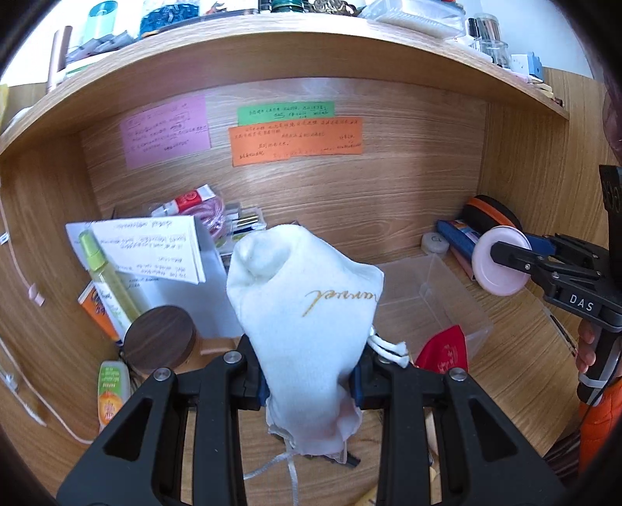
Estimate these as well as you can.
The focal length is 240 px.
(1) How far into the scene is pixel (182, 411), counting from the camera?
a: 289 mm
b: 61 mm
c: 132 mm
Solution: b
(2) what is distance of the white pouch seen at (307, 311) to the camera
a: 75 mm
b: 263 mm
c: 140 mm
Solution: a
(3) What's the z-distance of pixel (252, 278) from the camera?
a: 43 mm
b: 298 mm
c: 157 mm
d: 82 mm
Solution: d
